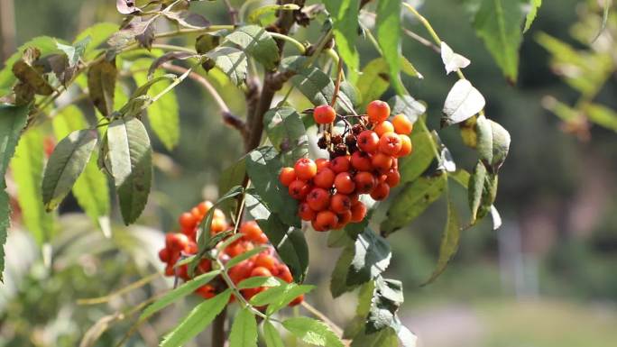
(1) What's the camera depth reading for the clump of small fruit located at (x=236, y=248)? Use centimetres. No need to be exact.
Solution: 53 centimeters.
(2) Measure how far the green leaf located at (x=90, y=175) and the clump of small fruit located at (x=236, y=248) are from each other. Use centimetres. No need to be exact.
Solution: Just about 10 centimeters.
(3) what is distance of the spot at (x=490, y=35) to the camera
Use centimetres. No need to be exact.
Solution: Maybe 38 centimeters.
